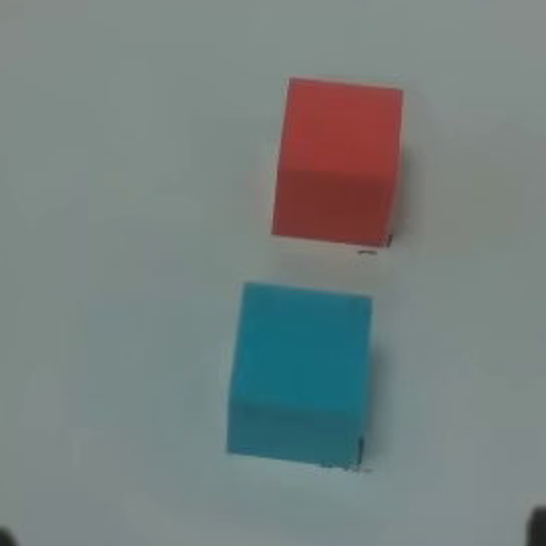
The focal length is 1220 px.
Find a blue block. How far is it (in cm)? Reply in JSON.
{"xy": [300, 382], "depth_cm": 36.7}
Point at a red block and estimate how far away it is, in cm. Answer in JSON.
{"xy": [340, 147], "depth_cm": 41.3}
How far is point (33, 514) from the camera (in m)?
0.382
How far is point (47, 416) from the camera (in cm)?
40.1
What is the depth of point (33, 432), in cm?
39.7
